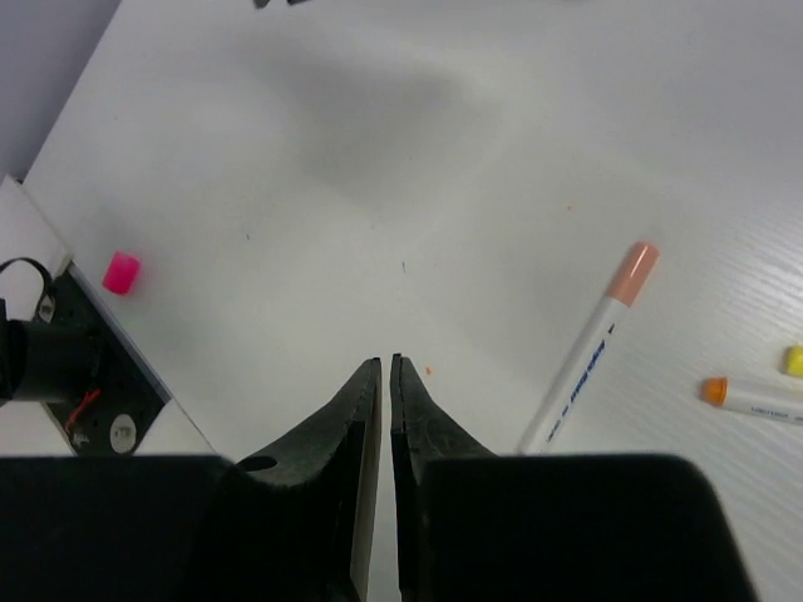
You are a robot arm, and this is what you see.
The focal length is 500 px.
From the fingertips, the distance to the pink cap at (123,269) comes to 347 millimetres.
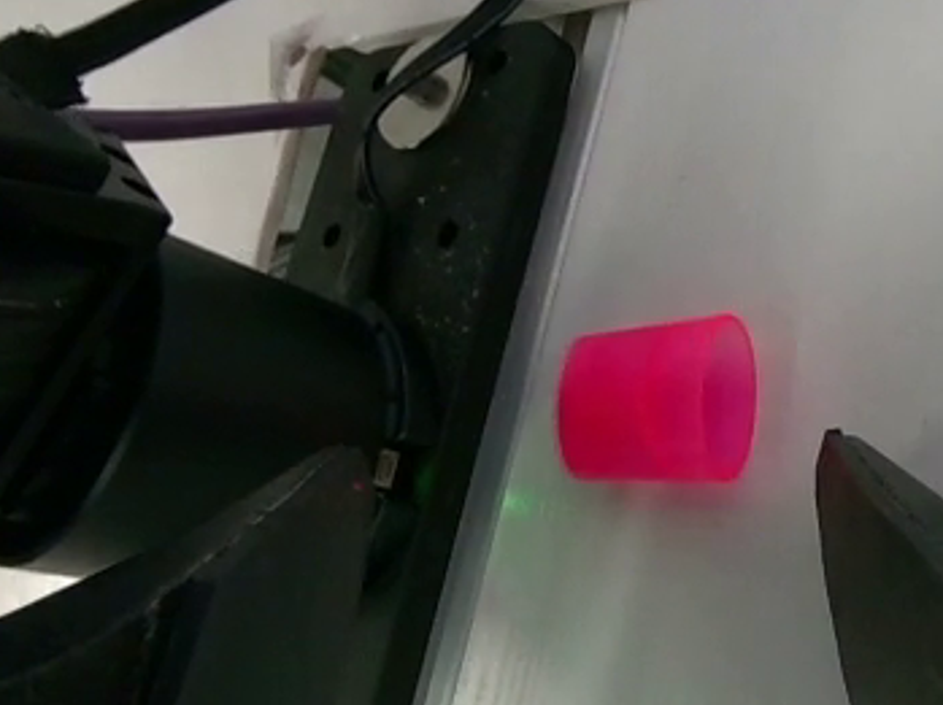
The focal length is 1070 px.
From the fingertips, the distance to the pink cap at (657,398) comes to 22 millimetres.
